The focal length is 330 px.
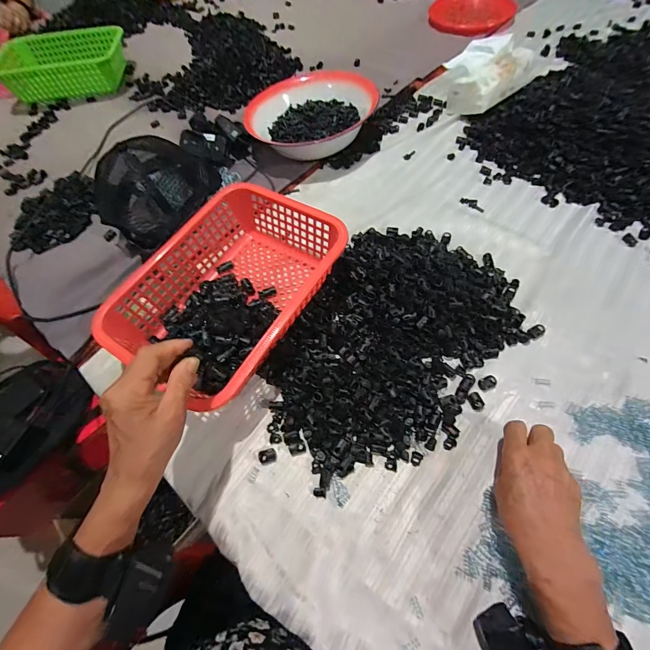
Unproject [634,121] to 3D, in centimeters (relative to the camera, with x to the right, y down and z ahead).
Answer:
(49.7, -32.6, 53.3)

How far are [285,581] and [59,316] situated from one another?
473 millimetres

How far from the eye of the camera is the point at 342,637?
0.301 meters

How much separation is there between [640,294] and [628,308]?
0.037 m

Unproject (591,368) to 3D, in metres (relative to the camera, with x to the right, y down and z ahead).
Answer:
(0.330, 0.053, 0.412)

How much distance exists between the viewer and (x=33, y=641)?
0.241m

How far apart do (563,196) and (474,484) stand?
0.490m

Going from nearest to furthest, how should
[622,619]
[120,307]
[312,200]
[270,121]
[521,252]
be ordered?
1. [622,619]
2. [120,307]
3. [521,252]
4. [312,200]
5. [270,121]

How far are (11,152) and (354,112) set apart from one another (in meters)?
0.750

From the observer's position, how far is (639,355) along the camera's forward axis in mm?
419

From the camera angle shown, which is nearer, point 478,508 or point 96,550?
point 96,550

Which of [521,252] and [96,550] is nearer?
[96,550]

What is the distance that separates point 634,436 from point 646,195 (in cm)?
38.5

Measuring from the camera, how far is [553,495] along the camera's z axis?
0.288 m

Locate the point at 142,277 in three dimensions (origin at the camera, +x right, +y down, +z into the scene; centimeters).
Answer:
(-24.2, -6.4, 44.1)

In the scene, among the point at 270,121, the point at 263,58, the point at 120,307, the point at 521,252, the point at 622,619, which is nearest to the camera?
the point at 622,619

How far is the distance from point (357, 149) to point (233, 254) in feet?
1.080

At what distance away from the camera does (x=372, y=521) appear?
35.1cm

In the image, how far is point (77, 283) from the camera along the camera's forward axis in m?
0.531

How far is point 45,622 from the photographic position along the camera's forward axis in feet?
0.805

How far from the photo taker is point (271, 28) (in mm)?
988

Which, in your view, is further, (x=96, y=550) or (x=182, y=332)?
(x=182, y=332)

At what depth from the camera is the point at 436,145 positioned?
25.31 inches
